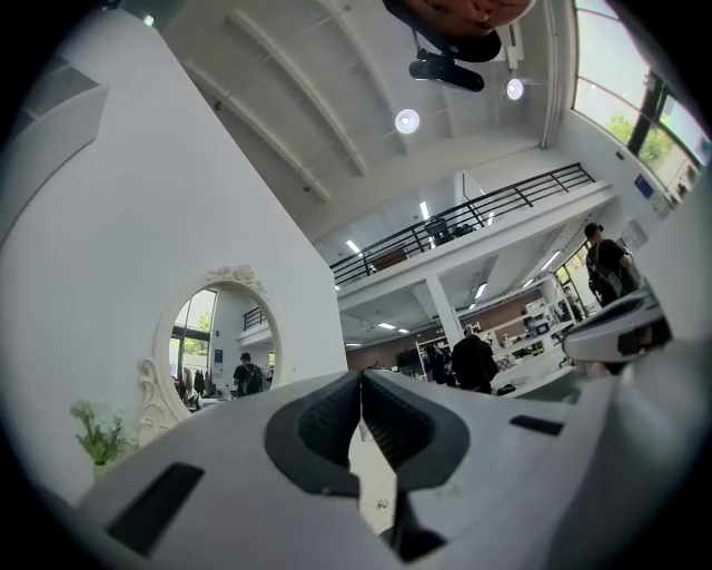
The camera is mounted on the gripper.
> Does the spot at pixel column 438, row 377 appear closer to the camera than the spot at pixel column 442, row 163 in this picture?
Yep.
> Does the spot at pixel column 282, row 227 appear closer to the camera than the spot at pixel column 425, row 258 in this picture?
Yep.
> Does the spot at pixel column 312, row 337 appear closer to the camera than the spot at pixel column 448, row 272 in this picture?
Yep.
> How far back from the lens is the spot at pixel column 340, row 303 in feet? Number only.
11.9
